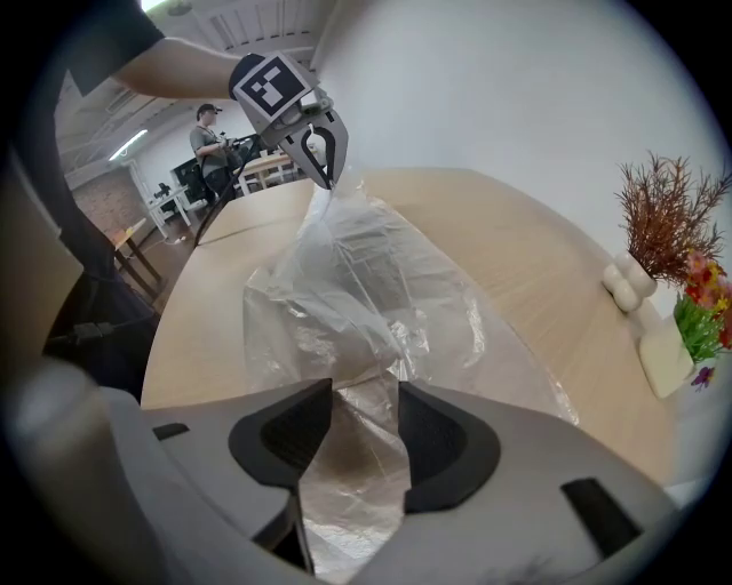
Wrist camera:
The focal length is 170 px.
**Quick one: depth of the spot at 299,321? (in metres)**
Looks like 0.135 metres.

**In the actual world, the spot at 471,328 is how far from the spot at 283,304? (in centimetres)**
About 16.6 centimetres apart.

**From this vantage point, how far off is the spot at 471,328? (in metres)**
I'd estimate 0.135 metres.

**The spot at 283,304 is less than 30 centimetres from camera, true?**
yes

